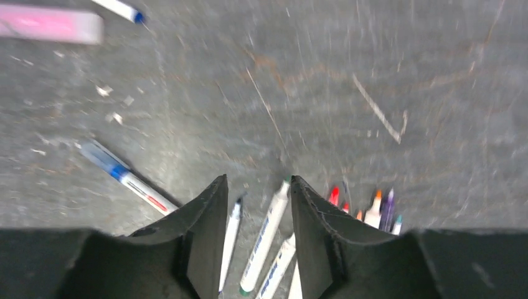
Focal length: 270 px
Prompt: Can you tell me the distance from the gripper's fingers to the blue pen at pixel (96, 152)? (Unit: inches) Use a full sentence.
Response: Right now, the blue pen at pixel (96, 152) is 6.2 inches from the gripper tips.

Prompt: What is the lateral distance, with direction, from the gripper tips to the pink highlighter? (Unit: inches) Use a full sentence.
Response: The lateral shift required before the jaws line up with the pink highlighter is 6.9 inches left.

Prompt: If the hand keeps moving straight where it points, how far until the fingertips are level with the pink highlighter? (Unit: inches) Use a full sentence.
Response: In the pointing direction, the distance still to close between the jaws and the pink highlighter is 4.8 inches.

